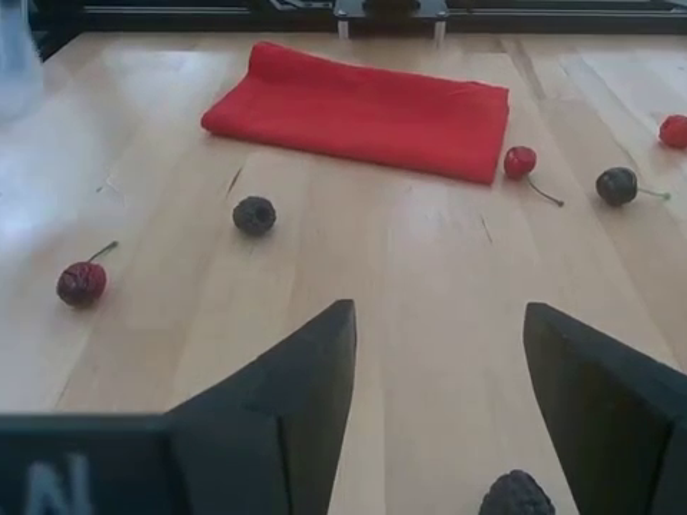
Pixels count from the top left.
### In an upside-down mirrored copy of this picture, flipped only top to bottom, which half holds the red berry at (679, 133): right or left?
Right.

### Should the gripper head left in the camera's view if it wants to get sideways closer to the red berry?
No.

